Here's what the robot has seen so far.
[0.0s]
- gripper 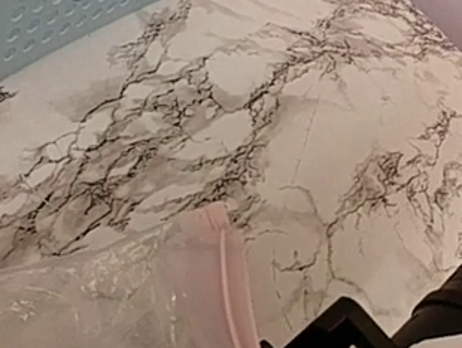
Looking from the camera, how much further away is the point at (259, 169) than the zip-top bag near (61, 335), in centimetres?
11 centimetres
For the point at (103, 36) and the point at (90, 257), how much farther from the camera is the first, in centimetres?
10 centimetres
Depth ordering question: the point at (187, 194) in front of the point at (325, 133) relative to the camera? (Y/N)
Y
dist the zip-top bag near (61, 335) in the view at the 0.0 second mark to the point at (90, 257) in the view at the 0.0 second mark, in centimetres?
4 centimetres
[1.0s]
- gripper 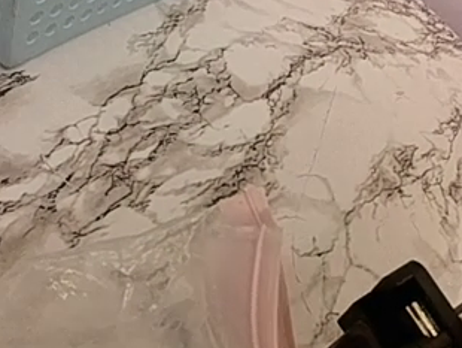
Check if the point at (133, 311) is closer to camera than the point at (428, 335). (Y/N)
N
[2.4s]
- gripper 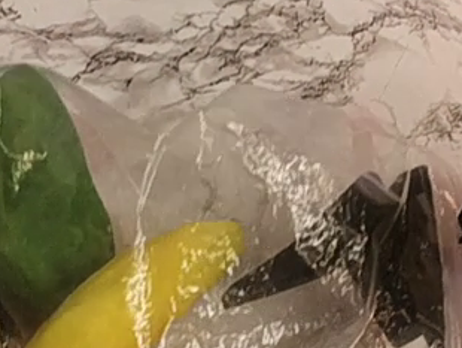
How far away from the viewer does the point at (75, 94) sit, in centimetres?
26 centimetres
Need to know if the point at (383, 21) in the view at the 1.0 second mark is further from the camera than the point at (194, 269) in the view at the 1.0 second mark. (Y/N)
Y
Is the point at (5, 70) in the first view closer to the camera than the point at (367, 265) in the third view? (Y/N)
N
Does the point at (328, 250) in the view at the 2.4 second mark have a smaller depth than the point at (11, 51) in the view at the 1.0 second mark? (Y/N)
Y
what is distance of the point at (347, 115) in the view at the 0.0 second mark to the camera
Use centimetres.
41 centimetres
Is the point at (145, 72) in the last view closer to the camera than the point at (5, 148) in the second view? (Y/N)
N
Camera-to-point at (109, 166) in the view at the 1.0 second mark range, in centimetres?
28 centimetres
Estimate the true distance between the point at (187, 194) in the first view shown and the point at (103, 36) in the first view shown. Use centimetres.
14 centimetres
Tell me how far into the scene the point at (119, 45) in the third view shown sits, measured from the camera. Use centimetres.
30 centimetres
